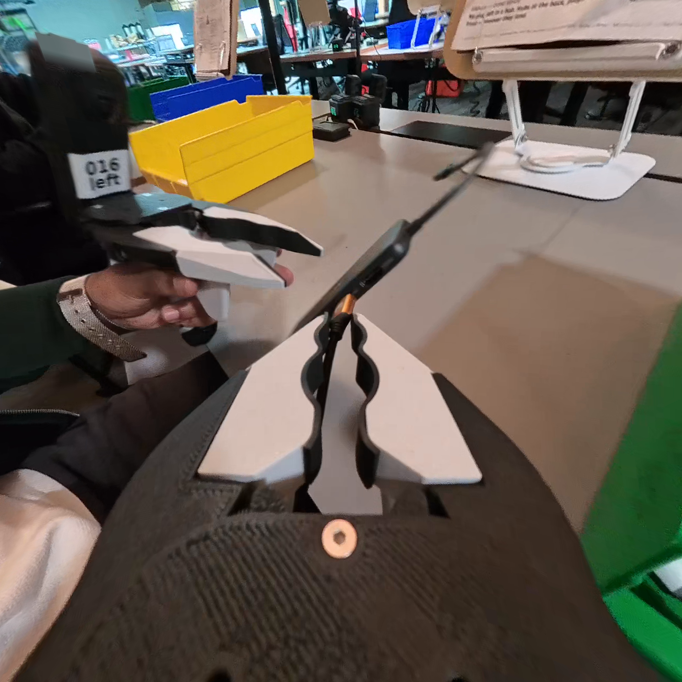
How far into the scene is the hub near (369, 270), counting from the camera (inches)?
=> 5.7 inches
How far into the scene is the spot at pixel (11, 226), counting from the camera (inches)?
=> 29.5 inches
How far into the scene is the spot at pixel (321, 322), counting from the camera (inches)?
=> 4.9 inches
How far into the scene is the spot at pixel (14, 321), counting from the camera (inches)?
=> 8.4 inches
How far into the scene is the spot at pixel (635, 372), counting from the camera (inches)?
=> 8.3 inches
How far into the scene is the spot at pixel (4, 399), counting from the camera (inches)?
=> 47.1 inches
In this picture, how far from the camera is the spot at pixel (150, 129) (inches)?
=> 21.0 inches
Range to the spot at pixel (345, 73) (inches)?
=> 84.9 inches
